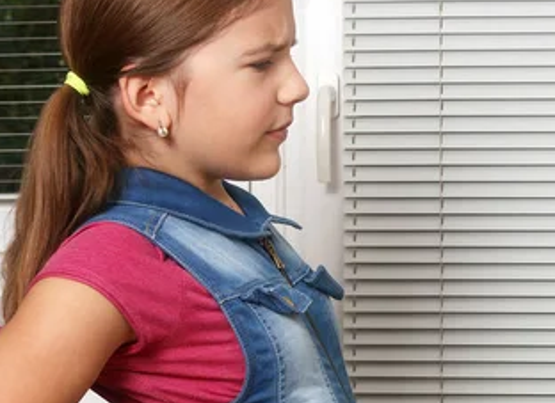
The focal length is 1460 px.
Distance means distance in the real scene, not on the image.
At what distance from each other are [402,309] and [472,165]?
0.24 metres

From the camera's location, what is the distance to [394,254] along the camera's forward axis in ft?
7.21

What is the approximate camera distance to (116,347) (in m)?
1.13

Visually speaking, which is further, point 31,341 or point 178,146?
point 178,146

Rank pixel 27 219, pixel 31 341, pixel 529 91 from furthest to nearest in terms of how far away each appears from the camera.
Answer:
pixel 529 91 → pixel 27 219 → pixel 31 341

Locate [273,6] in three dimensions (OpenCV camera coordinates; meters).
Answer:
(0.00, -0.17, 1.30)

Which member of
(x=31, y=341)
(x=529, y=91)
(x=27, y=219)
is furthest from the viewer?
(x=529, y=91)

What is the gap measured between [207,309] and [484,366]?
105 cm

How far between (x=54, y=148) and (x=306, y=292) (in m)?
0.25

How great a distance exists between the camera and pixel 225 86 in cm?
127

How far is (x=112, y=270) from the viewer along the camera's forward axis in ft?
3.72

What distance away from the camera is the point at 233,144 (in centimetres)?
128

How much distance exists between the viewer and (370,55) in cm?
220

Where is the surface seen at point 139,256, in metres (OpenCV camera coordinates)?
(-0.11, 0.04, 1.17)

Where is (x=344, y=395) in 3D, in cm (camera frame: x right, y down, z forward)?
(6, 17, 127)

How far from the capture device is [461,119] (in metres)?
2.19

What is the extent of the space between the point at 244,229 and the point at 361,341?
3.09 ft

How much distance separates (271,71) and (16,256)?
28 centimetres

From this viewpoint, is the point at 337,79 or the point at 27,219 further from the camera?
the point at 337,79

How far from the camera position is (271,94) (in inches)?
50.5

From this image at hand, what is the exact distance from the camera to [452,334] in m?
2.18

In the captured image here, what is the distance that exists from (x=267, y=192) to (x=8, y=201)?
16.2 inches
